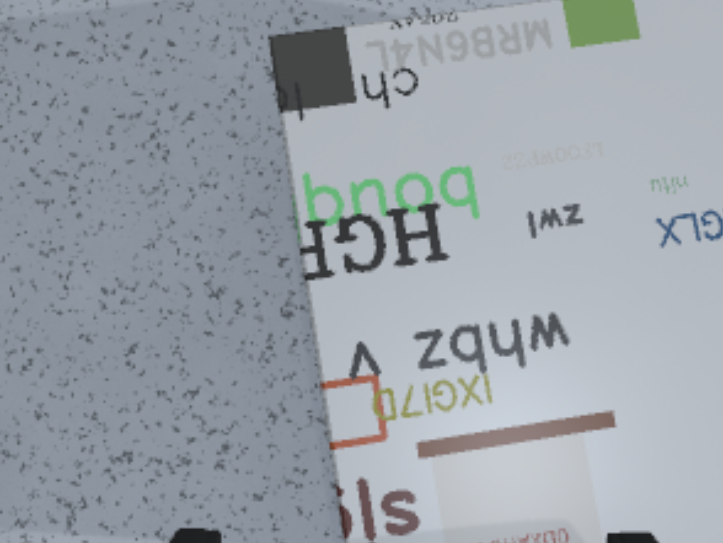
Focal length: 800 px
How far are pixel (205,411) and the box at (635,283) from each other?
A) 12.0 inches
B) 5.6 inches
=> B
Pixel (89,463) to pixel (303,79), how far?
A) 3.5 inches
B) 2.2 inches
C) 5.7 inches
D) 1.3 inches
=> C
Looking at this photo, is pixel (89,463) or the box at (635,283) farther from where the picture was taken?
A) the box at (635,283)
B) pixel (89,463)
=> B
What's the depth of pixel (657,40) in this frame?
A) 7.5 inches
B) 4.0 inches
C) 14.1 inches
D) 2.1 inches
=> A
